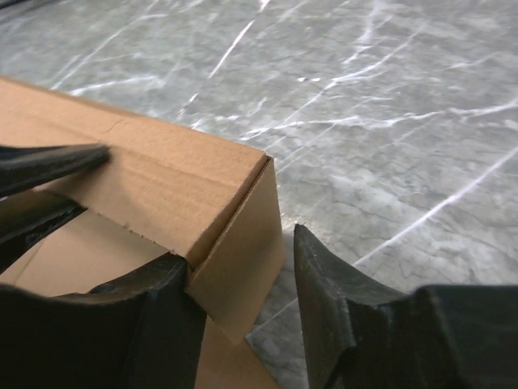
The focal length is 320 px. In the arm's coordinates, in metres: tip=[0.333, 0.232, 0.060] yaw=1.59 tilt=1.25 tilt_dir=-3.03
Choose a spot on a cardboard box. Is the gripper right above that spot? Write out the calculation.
Cardboard box: at (186, 192)
Spot straight below the gripper: (253, 232)
Offset right in the picture ~ -0.009 m
Offset up in the picture ~ 0.003 m
Picture right, in the arm's axes = (cos(yaw), sin(yaw)) = (cos(1.59), sin(1.59)) = (-0.019, 1.000)
Picture up, in the arm's axes = (-sin(yaw), cos(yaw)) = (-1.000, -0.019)
Move = offset right * picture right + offset up * picture up = -0.009 * (-0.019, 1.000) + 0.003 * (-1.000, -0.019) = (-0.003, -0.009) m
Goal = tip + move = (0.333, 0.232) + (-0.003, -0.009) = (0.330, 0.223) m
Distance to move = sqrt((-0.003)**2 + (-0.009)**2) = 0.009 m
Lined up (within 0.02 m)? 0.009 < 0.02, so yes
